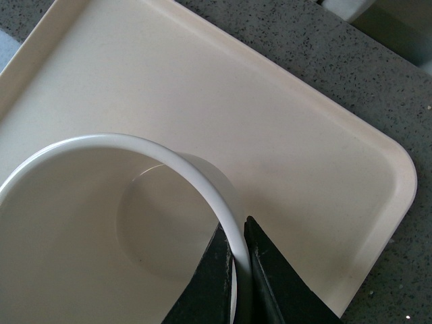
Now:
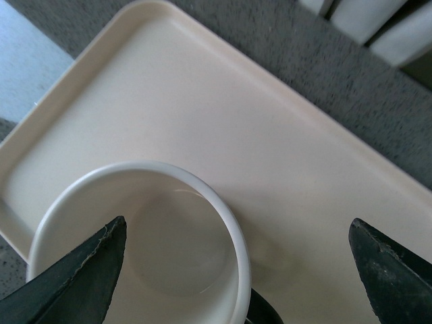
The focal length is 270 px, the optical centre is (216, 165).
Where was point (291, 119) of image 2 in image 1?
[254, 79]
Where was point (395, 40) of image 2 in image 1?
out of view
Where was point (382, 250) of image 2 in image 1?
on the gripper
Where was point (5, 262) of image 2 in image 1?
out of view
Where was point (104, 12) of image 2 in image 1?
out of view
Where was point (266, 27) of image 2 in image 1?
out of view
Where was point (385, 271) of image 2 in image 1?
on the gripper
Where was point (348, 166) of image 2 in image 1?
[310, 119]
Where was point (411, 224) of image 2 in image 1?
[368, 166]
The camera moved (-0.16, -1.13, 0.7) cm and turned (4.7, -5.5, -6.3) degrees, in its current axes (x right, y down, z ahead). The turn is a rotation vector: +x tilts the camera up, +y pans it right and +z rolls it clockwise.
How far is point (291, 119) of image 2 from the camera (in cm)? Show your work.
Match in image 1: (254, 79)
Lens distortion: small
Without the rotation = (254, 79) rotated by (-4.7, 5.5, 6.3) degrees = (288, 107)
Disparity in y = 107 - 119 = -12 px
Pixels from centre = 107 - 165 = -58 px
Depth = (focal length * move down - pixels from centre * move ahead) / disparity = (270 * (-1.13) - (-58) * 0.7) / (-12) = (-305.1 - (-40.6)) / (-12) = -264.5 / (-12) = 22.0 cm
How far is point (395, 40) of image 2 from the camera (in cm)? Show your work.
Match in image 1: out of view, so can't triangulate
Depth ≈ 19.2 cm
